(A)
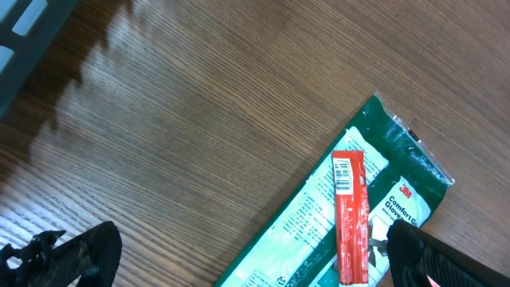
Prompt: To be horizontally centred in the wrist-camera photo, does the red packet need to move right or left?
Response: left

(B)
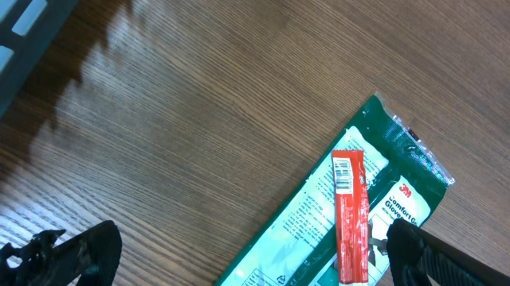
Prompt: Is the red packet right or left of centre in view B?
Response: right

